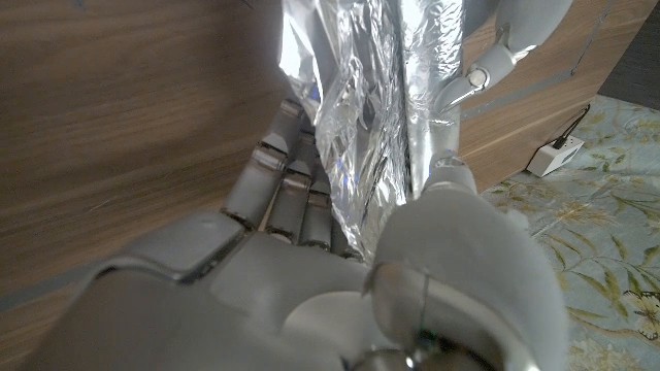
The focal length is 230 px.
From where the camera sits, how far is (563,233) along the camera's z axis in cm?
46.8

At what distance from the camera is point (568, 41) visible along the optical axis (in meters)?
0.43

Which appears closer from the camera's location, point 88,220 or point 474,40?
point 88,220

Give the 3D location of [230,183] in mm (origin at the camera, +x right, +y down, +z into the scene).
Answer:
(-127, -10, 279)

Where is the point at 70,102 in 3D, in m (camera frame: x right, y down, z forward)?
(-0.205, -0.065, 0.178)

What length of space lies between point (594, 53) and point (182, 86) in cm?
78.9

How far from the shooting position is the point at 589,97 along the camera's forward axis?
62.2 centimetres

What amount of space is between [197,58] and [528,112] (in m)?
0.64

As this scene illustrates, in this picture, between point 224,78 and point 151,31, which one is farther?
point 224,78

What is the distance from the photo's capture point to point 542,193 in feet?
1.95

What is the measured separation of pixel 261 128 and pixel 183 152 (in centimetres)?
8.2

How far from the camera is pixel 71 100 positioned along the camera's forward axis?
0.583 feet

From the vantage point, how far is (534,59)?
414mm

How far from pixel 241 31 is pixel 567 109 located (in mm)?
805

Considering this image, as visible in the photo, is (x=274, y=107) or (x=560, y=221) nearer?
(x=274, y=107)

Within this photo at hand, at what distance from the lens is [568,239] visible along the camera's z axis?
17.89 inches

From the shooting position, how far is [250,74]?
22.3 centimetres

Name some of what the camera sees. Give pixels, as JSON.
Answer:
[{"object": "foil sheet", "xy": [360, 134]}]
